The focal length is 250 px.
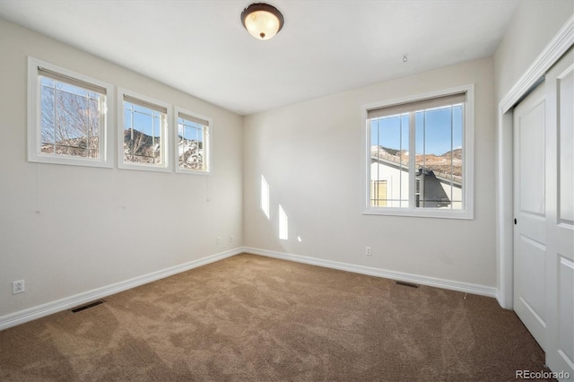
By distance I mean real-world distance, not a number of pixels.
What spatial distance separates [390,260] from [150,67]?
13.7ft

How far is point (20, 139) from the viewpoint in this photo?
2.40 metres

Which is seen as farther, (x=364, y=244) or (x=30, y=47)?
(x=364, y=244)

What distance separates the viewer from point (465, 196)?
10.1ft

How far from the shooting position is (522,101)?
230 centimetres

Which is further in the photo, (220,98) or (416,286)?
(220,98)

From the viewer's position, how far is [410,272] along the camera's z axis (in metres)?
3.41

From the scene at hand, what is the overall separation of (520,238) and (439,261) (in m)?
1.00

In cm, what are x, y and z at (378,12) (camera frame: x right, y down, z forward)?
(82, -160, 221)

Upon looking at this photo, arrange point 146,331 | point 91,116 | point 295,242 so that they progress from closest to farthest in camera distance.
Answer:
point 146,331
point 91,116
point 295,242

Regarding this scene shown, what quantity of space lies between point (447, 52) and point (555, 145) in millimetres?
1787

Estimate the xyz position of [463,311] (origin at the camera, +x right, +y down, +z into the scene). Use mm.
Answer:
(1813, 1241, 2545)

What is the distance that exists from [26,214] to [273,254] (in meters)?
3.36

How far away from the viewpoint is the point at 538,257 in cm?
202

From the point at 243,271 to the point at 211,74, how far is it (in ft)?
9.54

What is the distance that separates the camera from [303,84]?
12.1 ft

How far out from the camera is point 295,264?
422 centimetres

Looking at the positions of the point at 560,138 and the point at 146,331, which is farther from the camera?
the point at 146,331

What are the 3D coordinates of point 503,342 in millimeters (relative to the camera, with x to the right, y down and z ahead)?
(1767, 1240, 2018)

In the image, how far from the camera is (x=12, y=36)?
235cm

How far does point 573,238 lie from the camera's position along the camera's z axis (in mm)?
1451

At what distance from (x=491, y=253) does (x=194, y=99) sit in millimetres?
4734

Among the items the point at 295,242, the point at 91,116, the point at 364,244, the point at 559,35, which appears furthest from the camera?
the point at 295,242
